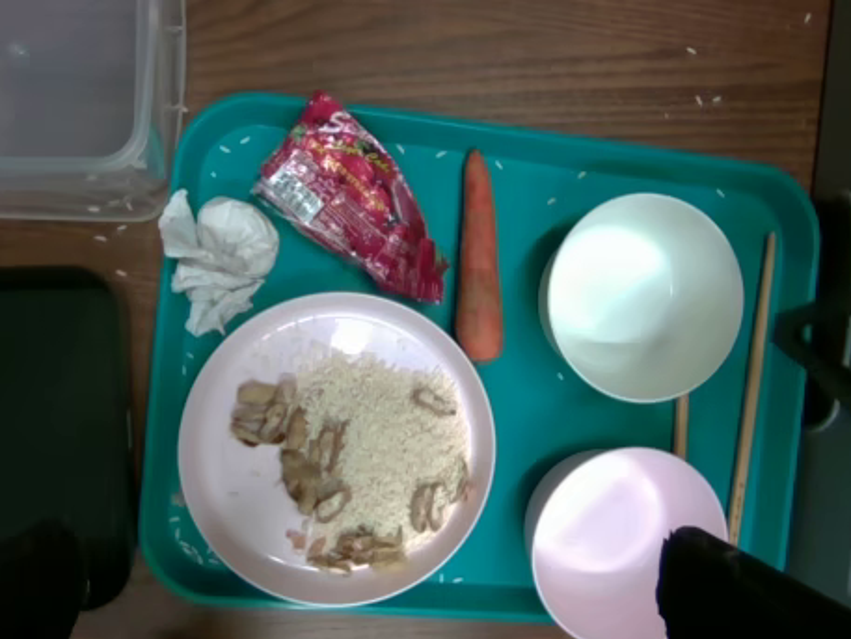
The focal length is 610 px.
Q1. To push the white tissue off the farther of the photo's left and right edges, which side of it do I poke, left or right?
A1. Left.

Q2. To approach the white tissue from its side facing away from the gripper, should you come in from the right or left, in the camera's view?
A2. Left.

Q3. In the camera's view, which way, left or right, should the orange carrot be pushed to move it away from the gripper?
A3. Right.

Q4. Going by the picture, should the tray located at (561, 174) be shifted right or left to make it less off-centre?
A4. Left.

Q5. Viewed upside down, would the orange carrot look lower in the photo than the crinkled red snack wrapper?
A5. No.

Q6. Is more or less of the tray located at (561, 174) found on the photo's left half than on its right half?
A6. Less.

